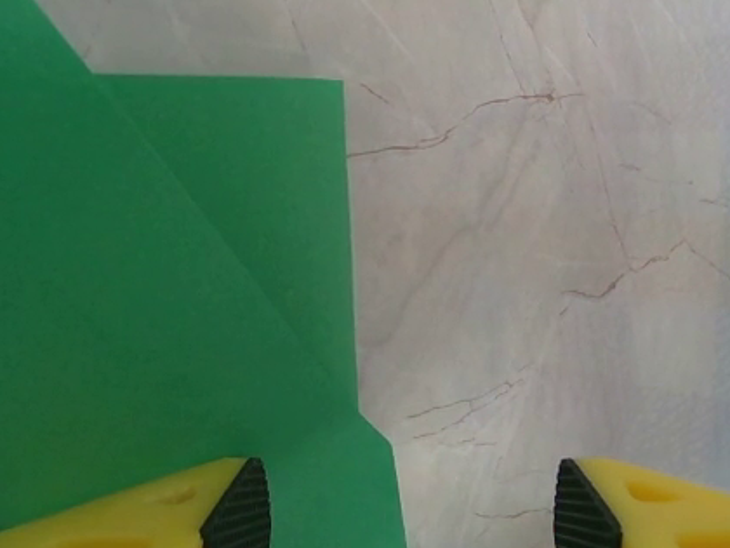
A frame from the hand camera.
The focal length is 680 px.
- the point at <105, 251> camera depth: 8 cm.
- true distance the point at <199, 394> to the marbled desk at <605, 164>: 12 cm.
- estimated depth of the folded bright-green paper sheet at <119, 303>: 8 cm.
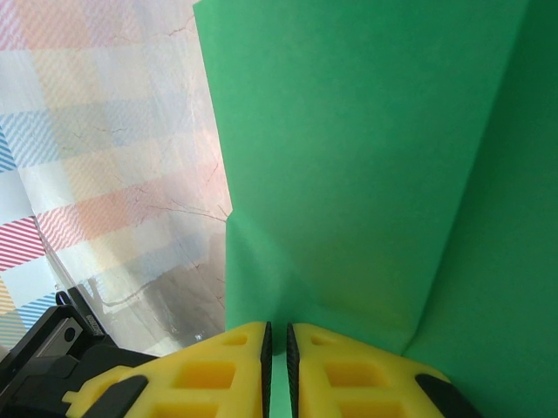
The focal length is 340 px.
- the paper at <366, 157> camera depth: 6 cm.
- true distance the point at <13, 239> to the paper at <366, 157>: 71 cm.
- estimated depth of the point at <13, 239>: 59 cm.
